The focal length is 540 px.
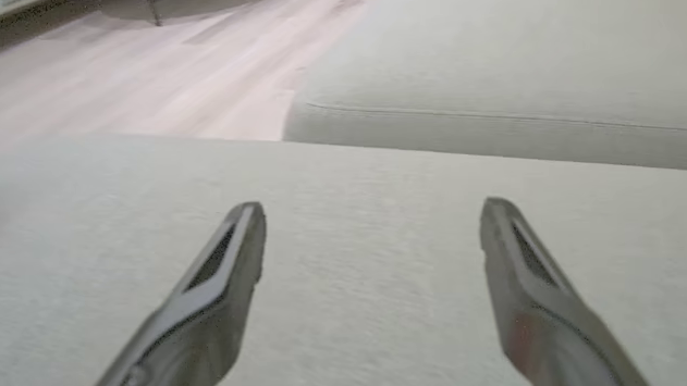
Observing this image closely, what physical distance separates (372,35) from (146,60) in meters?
1.37

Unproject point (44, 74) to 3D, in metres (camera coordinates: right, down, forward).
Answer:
(-1.046, -0.416, 1.891)

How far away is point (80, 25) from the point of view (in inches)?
93.58

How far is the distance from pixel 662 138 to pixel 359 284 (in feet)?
1.23

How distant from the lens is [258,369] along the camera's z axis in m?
0.28

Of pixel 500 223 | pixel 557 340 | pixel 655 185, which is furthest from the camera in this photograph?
pixel 655 185

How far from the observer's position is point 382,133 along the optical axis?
61.2 centimetres

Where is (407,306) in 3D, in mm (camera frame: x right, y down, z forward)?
(35, 62, 295)

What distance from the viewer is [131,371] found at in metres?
0.07

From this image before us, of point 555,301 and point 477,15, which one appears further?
point 477,15

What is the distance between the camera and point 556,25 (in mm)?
660

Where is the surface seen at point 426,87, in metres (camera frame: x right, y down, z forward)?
(0.095, -0.121, 0.610)

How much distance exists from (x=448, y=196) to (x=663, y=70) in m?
0.35

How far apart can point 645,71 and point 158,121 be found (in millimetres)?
1213

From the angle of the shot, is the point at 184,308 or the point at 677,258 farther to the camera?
the point at 677,258

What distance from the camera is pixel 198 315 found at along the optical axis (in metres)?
0.08

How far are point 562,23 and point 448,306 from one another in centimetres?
51.7

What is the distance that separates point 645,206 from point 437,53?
365mm

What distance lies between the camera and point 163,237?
0.38 metres

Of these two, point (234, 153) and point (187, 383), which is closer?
point (187, 383)

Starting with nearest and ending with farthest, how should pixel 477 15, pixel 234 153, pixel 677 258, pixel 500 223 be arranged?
pixel 500 223, pixel 677 258, pixel 234 153, pixel 477 15

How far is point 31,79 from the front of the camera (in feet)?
6.13

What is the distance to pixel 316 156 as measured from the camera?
46.7cm
